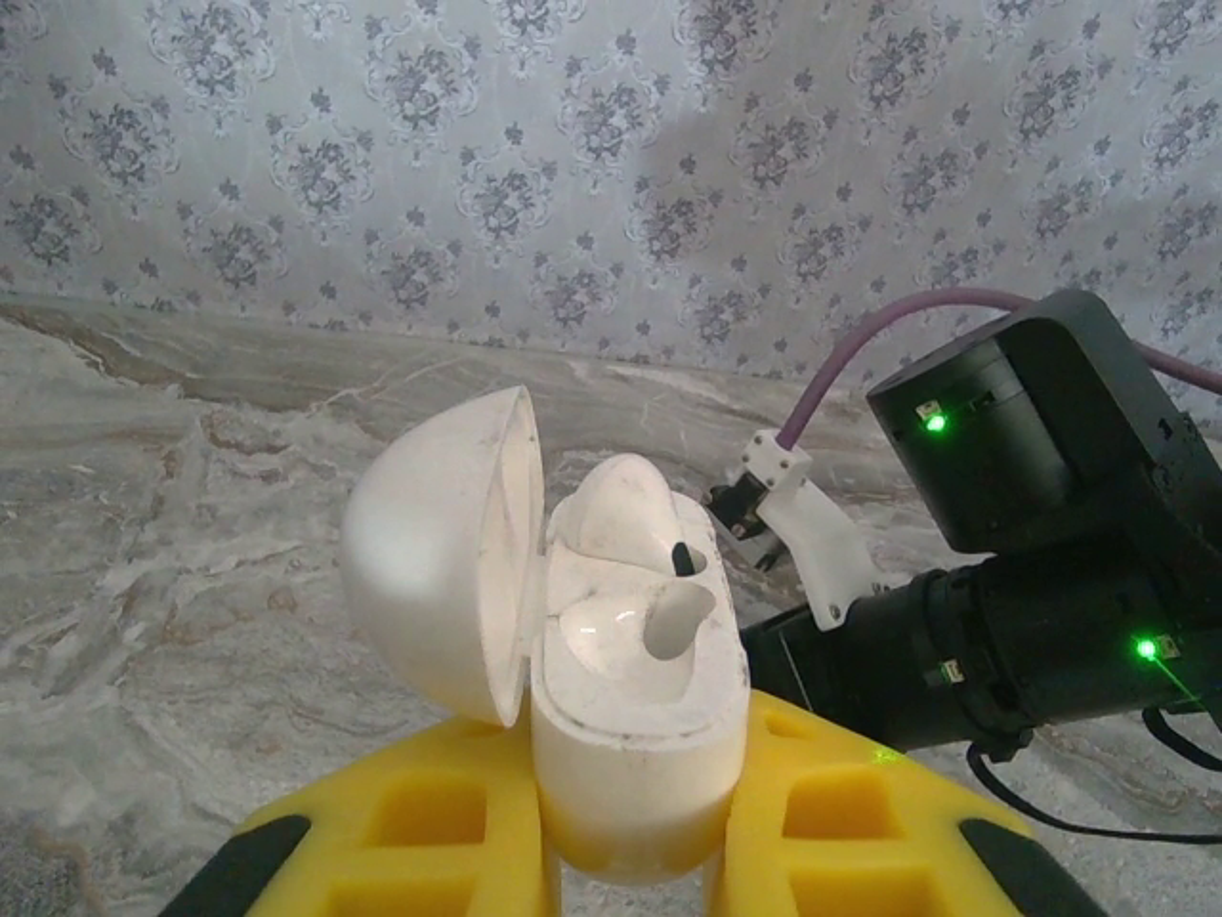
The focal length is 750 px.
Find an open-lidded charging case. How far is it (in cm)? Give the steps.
Location: (604, 606)
Endpoints: (408, 434), (730, 792)
Apparent span = sqrt((730 - 408)**2 + (792 - 434)**2) = 482 px
Real span ~ 4.7 cm
Depth = focal length * real span / apparent span = 750 * 4.7 / 482 = 7.3 cm
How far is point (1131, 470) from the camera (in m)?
0.200
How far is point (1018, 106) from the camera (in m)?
0.502
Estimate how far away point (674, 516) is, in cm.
8.8
